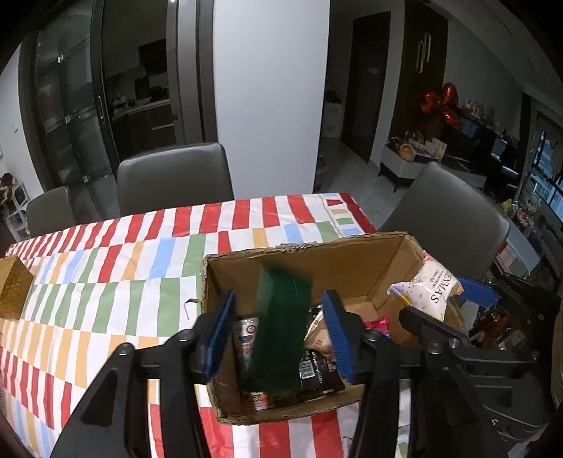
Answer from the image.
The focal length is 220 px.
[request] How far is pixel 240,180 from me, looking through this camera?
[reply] ~1.31 metres
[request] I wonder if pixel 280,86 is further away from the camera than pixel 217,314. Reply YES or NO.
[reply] YES
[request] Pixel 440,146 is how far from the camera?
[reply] ~1.76 metres
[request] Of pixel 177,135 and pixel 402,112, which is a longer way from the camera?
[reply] pixel 402,112
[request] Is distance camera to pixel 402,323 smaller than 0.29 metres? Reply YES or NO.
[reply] YES
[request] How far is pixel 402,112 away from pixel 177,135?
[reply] ~2.17 metres
